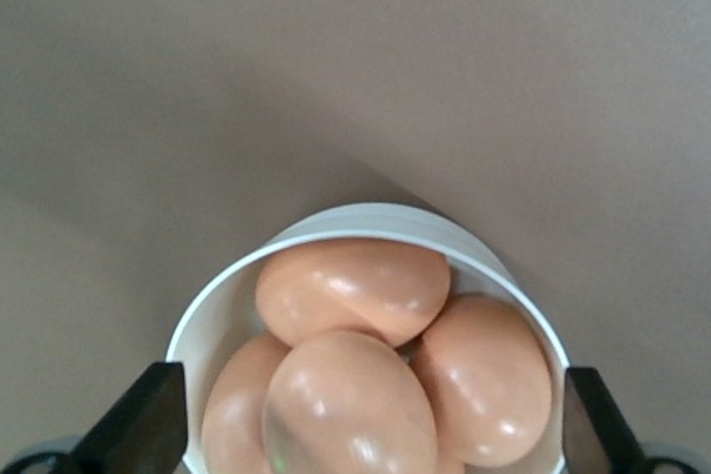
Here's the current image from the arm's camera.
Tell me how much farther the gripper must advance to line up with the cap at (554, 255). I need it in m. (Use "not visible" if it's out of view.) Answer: not visible
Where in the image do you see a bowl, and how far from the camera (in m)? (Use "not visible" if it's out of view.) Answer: (387, 230), 0.178 m
